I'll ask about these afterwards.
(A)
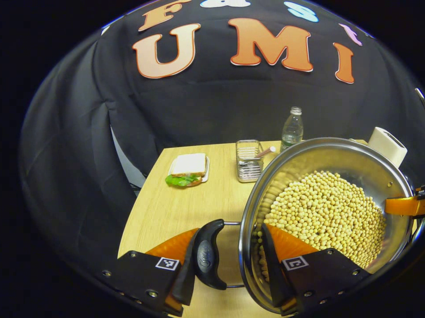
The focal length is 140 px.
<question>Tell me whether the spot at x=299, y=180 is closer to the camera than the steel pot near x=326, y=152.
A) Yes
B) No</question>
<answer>B</answer>
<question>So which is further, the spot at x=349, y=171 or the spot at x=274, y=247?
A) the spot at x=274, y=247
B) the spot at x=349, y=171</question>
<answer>B</answer>
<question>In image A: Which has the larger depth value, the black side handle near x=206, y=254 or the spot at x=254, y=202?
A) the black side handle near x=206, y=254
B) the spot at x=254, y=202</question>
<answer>B</answer>
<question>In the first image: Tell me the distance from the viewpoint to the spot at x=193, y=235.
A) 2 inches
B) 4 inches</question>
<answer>B</answer>
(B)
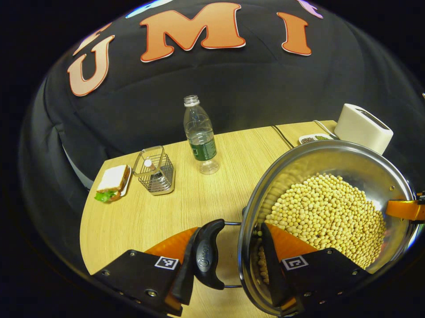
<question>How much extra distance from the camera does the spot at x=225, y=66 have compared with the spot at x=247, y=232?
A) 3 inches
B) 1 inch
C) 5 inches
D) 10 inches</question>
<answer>D</answer>
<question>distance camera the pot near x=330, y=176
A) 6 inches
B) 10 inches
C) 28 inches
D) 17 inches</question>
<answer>A</answer>
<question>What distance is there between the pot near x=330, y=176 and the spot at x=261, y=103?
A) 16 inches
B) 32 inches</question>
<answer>A</answer>
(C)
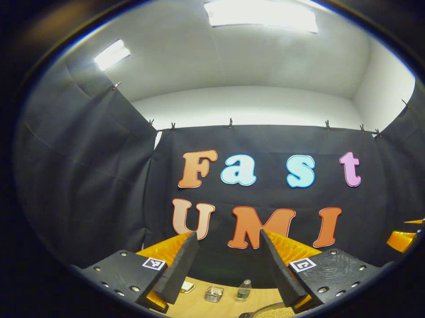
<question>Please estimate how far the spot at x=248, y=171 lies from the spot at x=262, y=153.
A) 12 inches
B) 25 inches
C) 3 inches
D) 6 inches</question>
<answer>D</answer>
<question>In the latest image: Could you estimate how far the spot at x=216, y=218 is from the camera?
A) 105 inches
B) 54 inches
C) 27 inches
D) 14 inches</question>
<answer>C</answer>
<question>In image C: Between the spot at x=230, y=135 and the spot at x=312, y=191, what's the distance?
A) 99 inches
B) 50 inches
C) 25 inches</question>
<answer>C</answer>
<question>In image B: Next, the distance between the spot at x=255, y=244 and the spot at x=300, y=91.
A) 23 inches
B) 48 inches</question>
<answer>A</answer>
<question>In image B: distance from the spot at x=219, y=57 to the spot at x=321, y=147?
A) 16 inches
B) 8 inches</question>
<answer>A</answer>
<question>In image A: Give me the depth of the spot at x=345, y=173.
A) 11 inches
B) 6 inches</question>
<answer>B</answer>
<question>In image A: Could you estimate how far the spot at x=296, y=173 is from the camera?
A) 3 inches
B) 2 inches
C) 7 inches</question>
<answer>C</answer>
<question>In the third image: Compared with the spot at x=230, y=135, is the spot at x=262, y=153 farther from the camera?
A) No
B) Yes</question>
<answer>A</answer>
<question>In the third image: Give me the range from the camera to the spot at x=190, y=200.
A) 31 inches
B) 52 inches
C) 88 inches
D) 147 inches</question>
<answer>A</answer>
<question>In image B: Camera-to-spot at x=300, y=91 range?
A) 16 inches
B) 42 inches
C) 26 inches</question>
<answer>A</answer>
